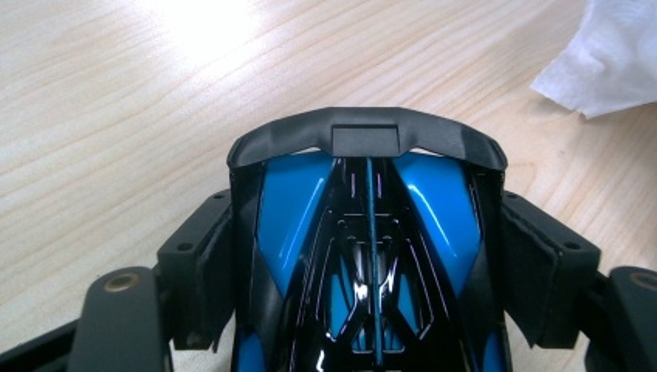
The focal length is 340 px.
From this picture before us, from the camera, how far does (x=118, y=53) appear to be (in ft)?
0.513

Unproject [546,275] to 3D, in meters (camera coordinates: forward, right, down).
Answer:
(0.066, 0.043, 0.018)

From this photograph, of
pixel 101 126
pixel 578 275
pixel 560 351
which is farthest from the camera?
pixel 101 126

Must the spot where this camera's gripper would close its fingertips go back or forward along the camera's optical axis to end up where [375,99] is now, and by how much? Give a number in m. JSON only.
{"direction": "forward", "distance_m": 0.036}

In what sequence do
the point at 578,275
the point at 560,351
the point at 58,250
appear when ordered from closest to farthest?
the point at 578,275
the point at 560,351
the point at 58,250

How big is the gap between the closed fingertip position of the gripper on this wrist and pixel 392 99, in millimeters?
62

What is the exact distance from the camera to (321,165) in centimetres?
7.8

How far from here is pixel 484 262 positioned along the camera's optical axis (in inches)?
2.94

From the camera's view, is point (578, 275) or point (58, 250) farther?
point (58, 250)

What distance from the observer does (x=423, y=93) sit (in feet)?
0.501

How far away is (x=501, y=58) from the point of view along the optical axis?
166 millimetres

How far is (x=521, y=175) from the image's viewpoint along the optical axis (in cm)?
13.4

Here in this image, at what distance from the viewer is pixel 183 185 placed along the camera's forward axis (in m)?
0.126

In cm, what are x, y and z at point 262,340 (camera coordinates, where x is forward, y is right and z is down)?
(7.3, -1.4, 3.4)

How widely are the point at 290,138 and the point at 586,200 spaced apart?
0.123 metres

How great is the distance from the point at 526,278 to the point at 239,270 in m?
0.064

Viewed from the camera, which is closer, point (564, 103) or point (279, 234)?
point (279, 234)

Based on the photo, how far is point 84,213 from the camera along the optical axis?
0.119 metres

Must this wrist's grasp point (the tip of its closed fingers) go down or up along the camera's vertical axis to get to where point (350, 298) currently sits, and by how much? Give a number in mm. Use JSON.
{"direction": "down", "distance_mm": 18}

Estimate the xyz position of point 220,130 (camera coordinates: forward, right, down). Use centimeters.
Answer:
(13.8, -4.4, -2.3)

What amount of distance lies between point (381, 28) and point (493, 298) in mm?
145

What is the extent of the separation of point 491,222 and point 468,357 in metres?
0.030

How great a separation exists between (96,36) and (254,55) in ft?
0.255

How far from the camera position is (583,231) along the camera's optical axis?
4.88 inches

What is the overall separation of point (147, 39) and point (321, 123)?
0.436 ft

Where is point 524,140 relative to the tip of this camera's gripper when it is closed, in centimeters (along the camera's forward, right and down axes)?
(2.9, 7.4, -2.7)
